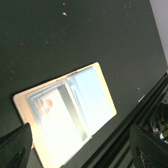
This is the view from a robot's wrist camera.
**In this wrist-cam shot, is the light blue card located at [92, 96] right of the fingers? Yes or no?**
Yes.

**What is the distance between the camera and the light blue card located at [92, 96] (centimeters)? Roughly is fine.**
22

